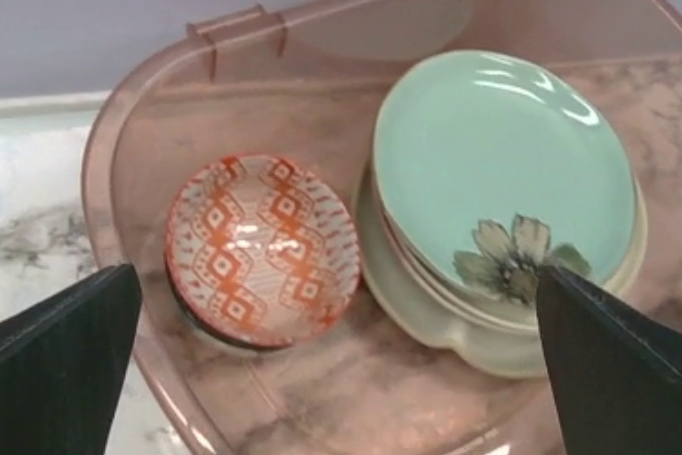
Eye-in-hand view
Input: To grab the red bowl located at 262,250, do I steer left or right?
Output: left
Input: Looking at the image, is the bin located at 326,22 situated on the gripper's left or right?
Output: left
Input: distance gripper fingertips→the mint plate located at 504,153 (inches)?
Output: 14.8 inches
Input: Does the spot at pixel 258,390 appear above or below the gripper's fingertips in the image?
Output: below
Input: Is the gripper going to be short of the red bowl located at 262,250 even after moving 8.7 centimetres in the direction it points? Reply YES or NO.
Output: YES
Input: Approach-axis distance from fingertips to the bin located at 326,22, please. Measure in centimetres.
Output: 25.8 centimetres
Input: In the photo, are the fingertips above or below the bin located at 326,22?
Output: below
